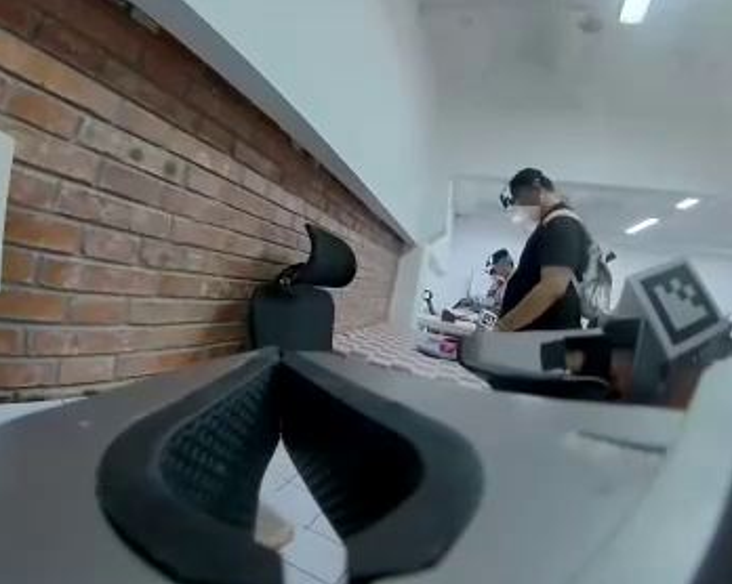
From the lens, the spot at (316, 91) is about 0.7m away.
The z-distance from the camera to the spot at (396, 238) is 2.6m.
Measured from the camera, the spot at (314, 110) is 0.7m away.
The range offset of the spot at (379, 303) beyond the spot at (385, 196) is 0.9m.
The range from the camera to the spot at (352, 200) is 1.5m.
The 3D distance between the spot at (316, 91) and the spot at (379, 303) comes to 1.9m.
